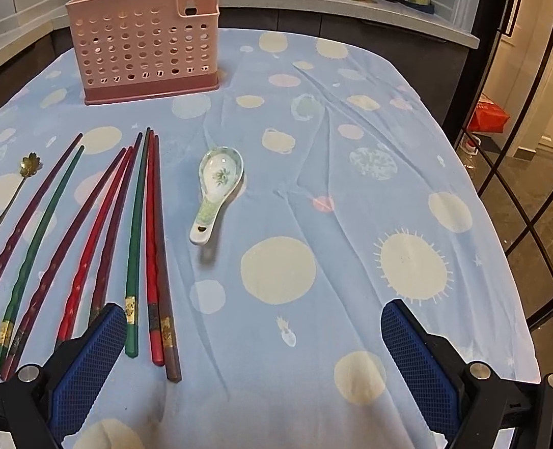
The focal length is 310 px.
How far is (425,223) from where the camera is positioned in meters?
0.259

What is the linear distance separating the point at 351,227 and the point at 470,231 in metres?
0.126

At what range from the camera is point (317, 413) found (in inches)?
6.05

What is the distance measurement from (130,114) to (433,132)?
379 millimetres

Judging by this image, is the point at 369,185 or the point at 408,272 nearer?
the point at 408,272

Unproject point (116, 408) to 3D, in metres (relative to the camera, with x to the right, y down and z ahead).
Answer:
(-0.088, 0.105, 0.139)

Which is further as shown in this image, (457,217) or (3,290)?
(457,217)

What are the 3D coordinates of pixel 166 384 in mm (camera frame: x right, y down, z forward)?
(-61, 91, 155)

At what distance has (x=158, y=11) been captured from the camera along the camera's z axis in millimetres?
275

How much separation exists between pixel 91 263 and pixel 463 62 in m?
1.119

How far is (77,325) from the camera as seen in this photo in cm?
16.7

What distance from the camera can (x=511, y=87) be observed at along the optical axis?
1597mm

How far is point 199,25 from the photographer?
305 millimetres

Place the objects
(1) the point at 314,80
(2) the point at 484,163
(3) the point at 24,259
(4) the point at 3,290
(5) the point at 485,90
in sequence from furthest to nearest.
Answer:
(5) the point at 485,90 → (2) the point at 484,163 → (1) the point at 314,80 → (3) the point at 24,259 → (4) the point at 3,290

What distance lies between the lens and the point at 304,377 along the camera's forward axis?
0.549 ft

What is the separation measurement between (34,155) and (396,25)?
0.907 m

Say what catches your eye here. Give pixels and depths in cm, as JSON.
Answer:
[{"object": "gold flower-headed spoon", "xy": [29, 166], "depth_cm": 25.1}, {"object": "pink perforated utensil holder", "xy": [145, 42], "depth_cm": 30.3}, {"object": "white ceramic spoon", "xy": [217, 187], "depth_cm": 25.7}, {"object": "light blue cloth", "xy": [355, 233], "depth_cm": 24.2}]

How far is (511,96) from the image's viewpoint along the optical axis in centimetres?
161.7
